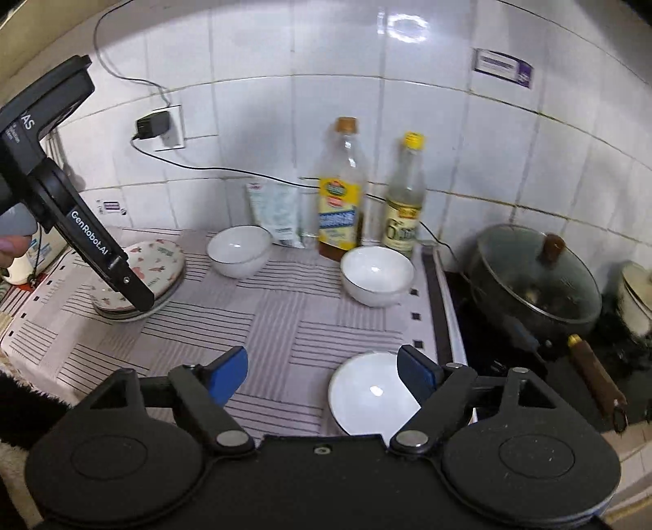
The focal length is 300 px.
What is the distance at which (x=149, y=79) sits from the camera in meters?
0.43

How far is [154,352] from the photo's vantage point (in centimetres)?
40.3

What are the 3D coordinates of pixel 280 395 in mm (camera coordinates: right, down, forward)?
(-51, 142, 363)

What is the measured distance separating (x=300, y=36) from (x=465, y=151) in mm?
351

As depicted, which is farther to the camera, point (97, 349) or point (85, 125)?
point (85, 125)

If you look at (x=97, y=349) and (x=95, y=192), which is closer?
(x=97, y=349)

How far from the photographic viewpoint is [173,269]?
20.06 inches

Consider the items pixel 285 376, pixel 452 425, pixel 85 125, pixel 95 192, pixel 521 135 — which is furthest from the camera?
pixel 95 192

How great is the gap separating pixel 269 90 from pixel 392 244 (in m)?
0.35

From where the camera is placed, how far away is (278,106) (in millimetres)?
469

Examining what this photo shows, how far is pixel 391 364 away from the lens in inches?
13.53

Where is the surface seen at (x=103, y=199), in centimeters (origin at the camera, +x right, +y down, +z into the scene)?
(-57.9, -21.9, 63.6)

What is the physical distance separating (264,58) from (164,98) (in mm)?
219

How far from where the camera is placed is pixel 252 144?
1.711ft

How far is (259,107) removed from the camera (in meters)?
0.47

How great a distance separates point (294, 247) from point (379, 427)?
0.39 m

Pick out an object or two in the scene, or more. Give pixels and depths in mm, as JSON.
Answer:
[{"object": "lidded dark pot", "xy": [534, 277], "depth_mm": 386}, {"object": "packet", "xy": [277, 216], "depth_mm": 556}]

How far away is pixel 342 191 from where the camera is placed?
47.7cm
